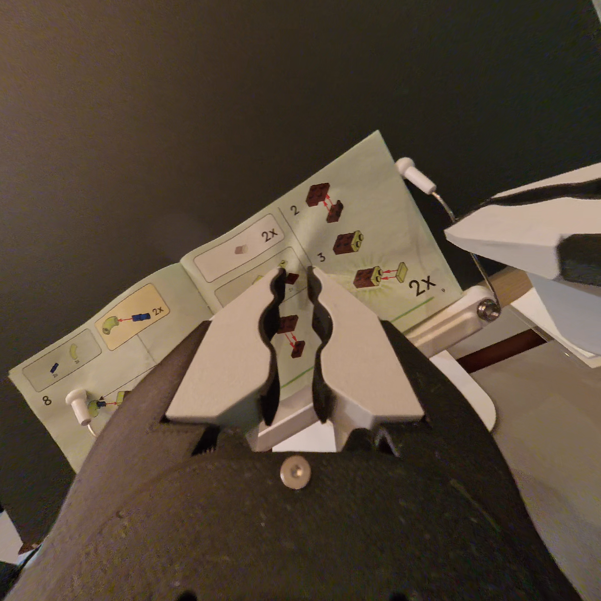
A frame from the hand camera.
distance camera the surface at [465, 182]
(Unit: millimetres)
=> 141
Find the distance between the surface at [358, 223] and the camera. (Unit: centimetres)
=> 14.4
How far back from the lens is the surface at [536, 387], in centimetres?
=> 21.7
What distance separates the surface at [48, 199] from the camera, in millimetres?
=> 147
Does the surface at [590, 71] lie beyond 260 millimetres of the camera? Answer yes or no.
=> no
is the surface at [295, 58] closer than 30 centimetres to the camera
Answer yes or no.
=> yes
